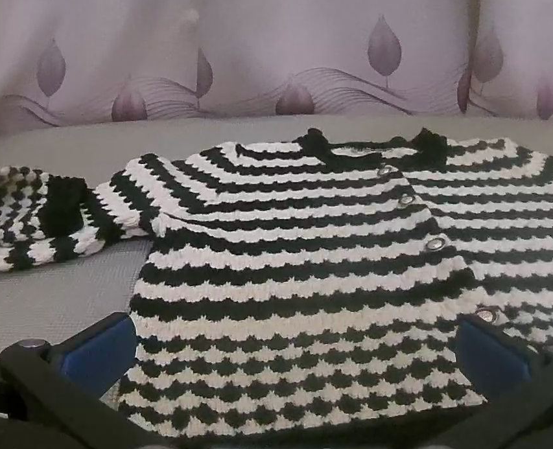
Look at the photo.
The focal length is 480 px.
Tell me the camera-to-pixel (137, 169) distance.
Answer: 19.5 in
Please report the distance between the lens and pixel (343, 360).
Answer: 10.0 in
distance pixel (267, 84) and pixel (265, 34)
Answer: 2.8 in
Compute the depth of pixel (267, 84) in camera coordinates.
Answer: 25.6 in
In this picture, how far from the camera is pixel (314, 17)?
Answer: 24.2 in
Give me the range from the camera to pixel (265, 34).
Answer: 24.2 in
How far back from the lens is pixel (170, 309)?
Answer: 11.7 in
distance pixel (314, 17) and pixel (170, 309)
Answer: 18.8 in
